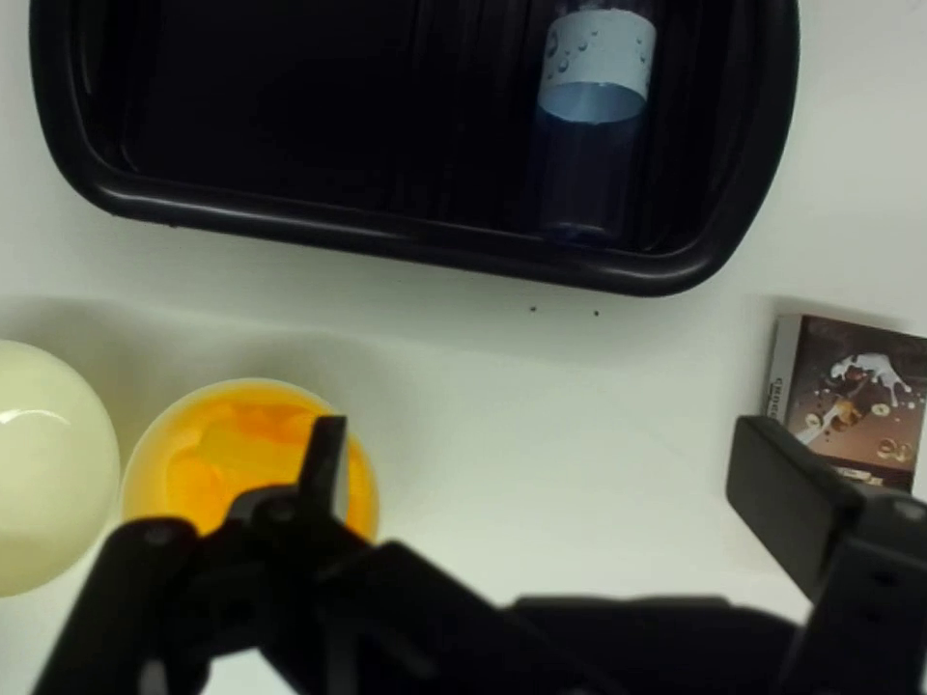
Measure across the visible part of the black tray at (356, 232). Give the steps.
True size ≈ 24.4 cm
Edges: (49, 147), (782, 147)
Apparent size = 782 - 49 = 733 px
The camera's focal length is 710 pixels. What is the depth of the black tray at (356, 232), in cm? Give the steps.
Distance = focal length · true size / apparent size = 710 · 24.4 / 733 = 23.6 cm
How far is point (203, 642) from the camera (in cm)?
11.3
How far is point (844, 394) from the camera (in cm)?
24.9
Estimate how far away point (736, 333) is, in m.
0.268
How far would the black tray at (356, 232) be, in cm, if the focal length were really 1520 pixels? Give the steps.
Distance = focal length · true size / apparent size = 1520 · 24.4 / 733 = 50.6 cm
